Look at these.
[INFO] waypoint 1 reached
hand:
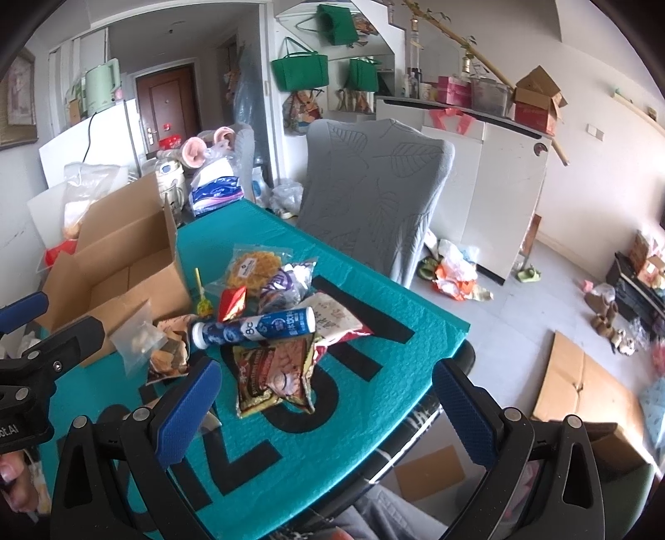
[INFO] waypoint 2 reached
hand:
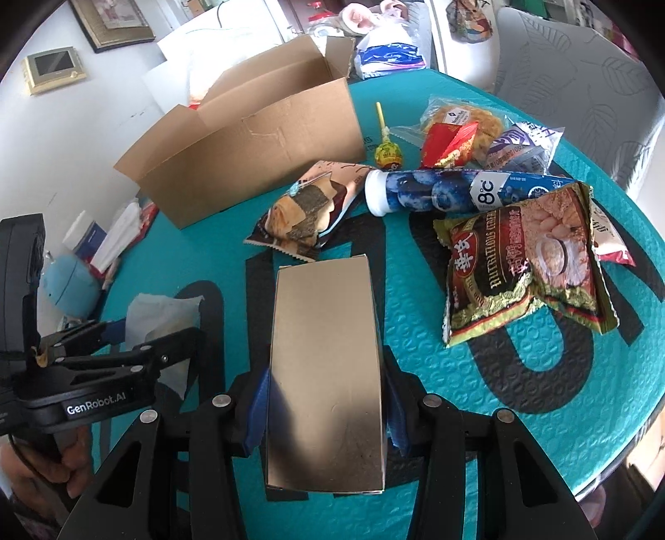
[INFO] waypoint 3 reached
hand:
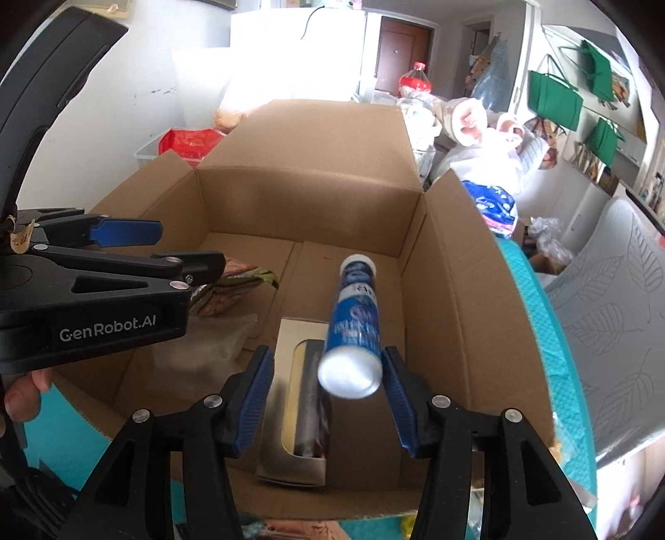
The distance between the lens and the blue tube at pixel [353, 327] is 11.6 cm.
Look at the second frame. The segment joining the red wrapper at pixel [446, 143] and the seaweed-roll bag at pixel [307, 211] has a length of 10.3 cm.
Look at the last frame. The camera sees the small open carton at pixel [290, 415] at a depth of 12.2 cm.
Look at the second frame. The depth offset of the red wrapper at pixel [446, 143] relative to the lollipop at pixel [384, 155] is -5.6 cm.
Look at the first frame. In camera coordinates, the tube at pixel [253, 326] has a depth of 26.5 cm.
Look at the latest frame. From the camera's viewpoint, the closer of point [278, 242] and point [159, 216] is point [159, 216].
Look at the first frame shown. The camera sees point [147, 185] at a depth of 48.8 cm.
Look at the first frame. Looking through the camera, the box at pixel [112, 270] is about 40.1 cm away.
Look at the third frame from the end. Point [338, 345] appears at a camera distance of 29.1 cm.
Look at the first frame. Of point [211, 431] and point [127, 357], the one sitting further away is point [127, 357].
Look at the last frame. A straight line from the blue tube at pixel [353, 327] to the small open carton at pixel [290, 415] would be 5.9 cm long.
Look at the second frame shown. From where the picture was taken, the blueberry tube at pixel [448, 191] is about 12.9 cm away.
